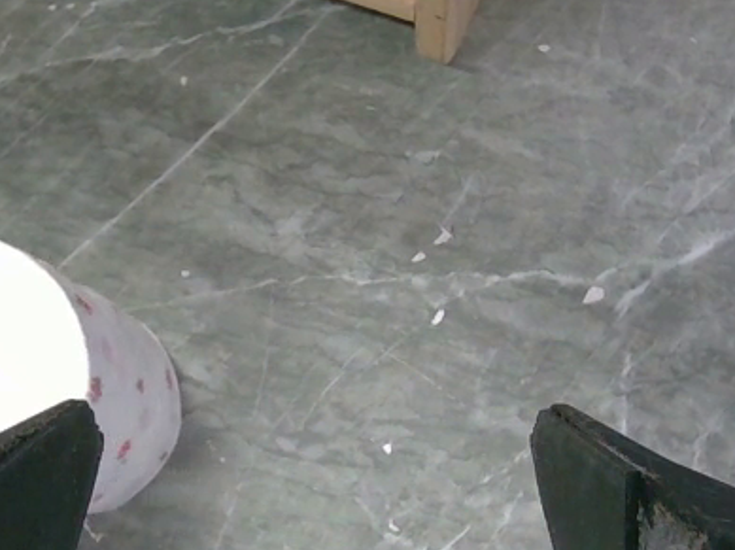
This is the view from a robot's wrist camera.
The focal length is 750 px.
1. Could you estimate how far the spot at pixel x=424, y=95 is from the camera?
Estimated at 39.4 cm.
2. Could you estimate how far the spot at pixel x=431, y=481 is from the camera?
Estimated at 34.1 cm.
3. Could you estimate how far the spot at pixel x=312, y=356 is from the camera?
Estimated at 36.0 cm.
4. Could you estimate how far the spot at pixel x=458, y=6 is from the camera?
Estimated at 35.1 cm.
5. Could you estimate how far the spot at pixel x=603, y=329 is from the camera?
Estimated at 35.6 cm.
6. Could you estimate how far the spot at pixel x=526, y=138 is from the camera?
Estimated at 38.4 cm.
